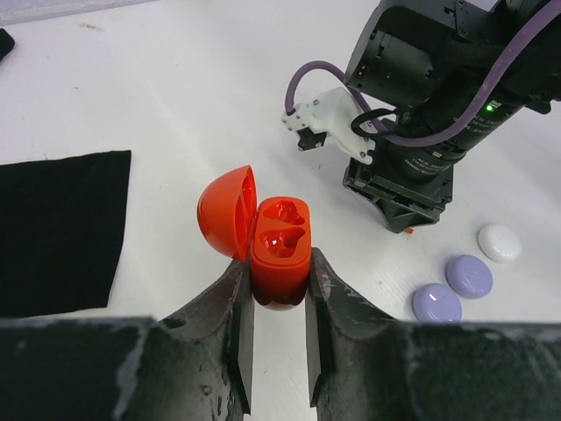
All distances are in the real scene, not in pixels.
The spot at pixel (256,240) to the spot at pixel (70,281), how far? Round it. 0.26 metres.
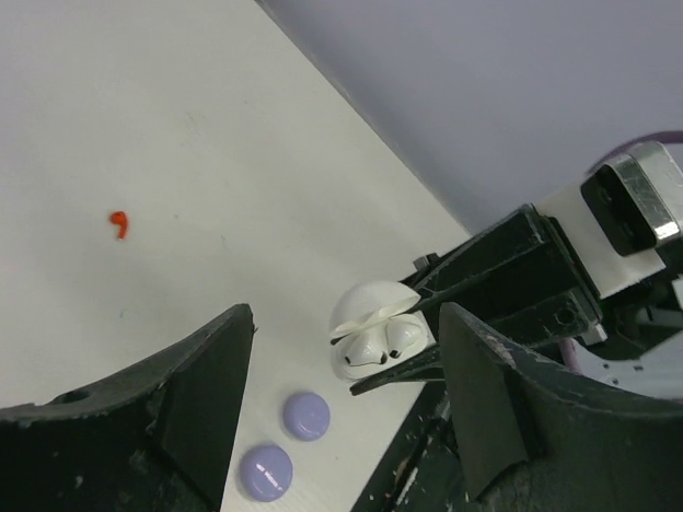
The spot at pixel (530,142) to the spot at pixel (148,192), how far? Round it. 0.56 metres.
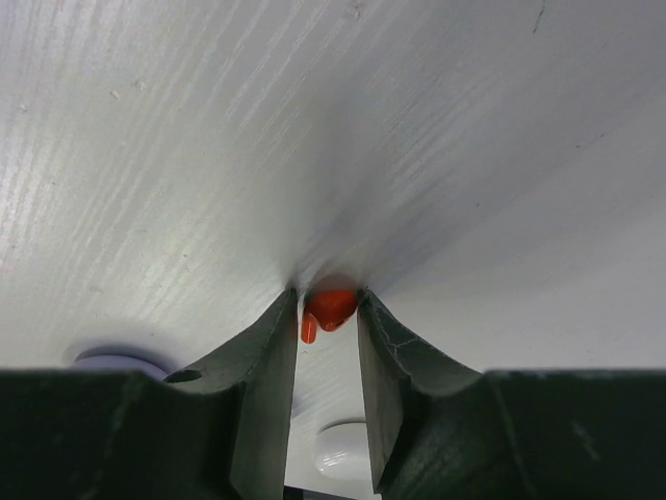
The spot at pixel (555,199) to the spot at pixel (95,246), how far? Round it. 0.14 metres.
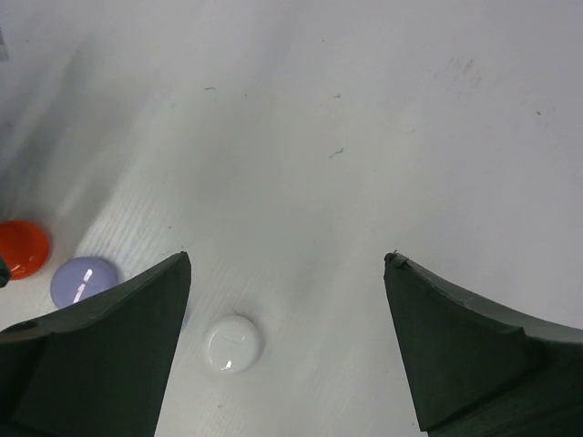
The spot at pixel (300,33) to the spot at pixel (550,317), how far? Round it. 0.38 metres.
